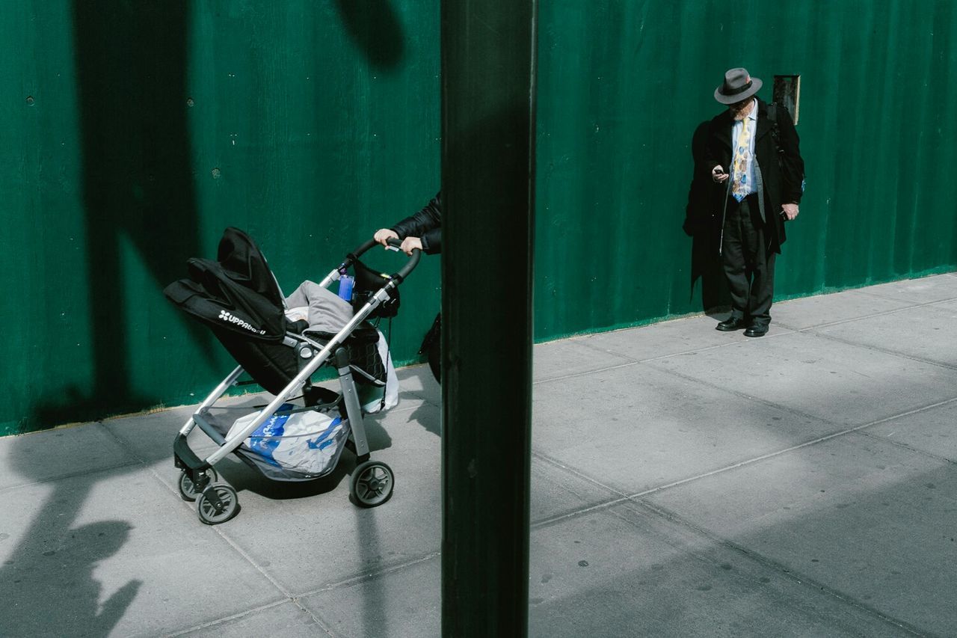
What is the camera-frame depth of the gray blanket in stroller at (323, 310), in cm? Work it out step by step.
Edge pixels: (290, 294), (346, 326)
Real size across the view ≈ 29.9 cm
Size in pixels = √((346 − 290)² + (326 − 294)²) = 64 px
Focal length ≈ 1070 px
Distance = focal length × real size / size in pixels = 1070 × 29.9 / 64 = 499.9 cm
